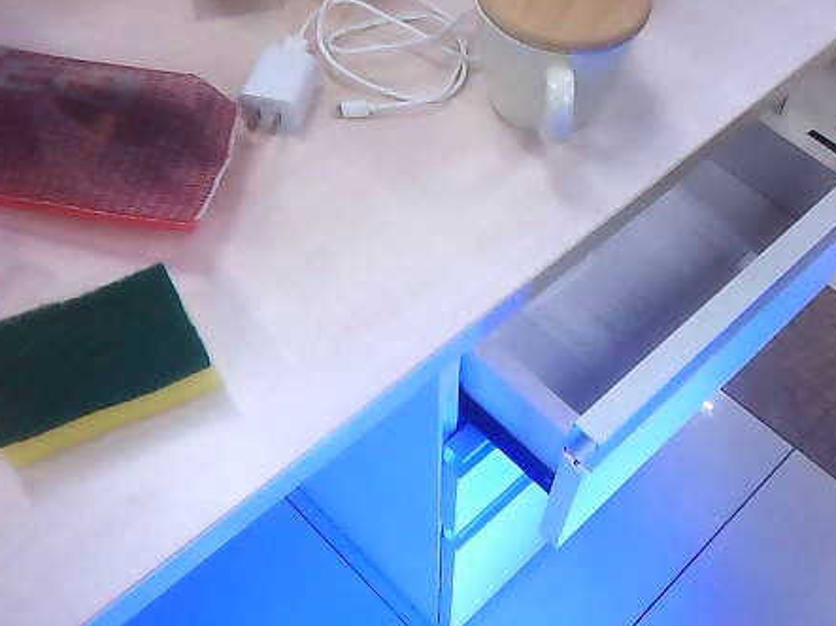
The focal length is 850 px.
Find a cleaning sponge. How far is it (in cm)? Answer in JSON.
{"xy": [87, 359], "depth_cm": 41.3}
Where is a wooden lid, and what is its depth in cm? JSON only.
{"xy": [561, 31], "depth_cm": 48.5}
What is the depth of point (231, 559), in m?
1.211
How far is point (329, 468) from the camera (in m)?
0.997
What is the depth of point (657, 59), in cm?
60.3
